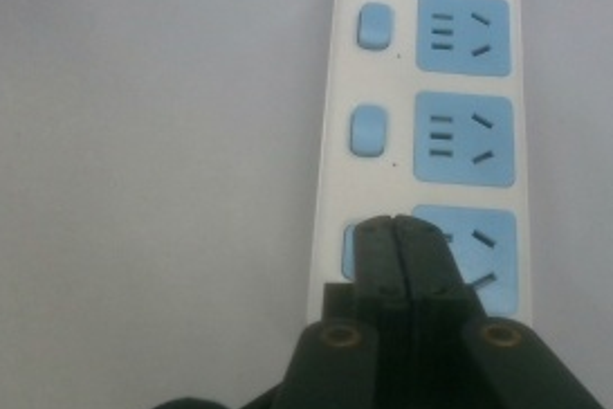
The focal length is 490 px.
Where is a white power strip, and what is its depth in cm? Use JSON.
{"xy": [425, 113], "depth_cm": 17.1}
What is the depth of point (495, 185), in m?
0.164
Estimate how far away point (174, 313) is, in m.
0.178
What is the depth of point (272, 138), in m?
0.198
